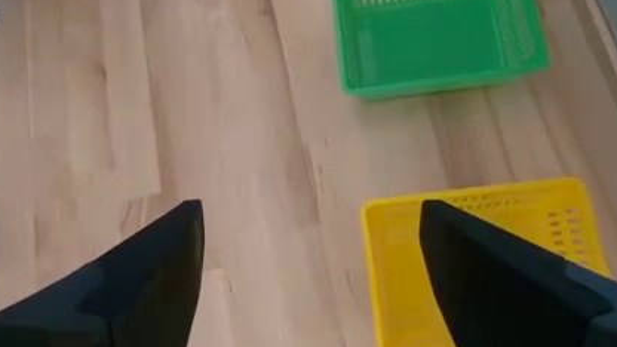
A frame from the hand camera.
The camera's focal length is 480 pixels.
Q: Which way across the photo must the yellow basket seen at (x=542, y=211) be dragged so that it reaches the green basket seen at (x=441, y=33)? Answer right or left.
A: left
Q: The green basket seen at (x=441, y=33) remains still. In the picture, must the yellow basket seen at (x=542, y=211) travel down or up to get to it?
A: up
